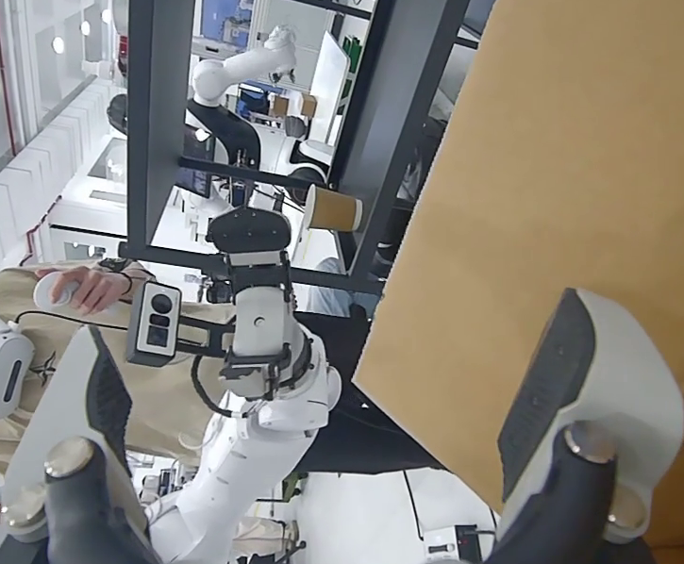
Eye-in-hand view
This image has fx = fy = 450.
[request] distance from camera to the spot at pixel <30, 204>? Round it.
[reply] 443 centimeters
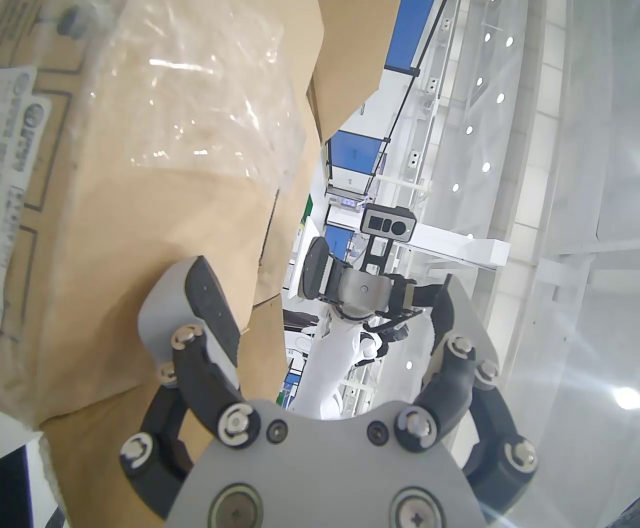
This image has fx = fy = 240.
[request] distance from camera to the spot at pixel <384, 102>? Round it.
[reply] 285 centimeters
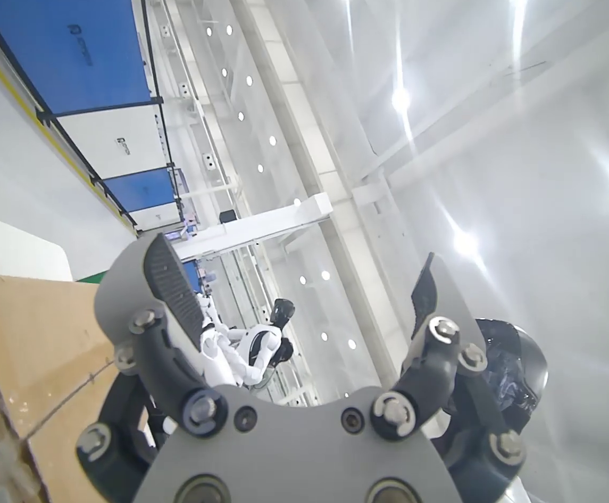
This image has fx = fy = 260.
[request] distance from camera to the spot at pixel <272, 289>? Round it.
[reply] 676 centimeters
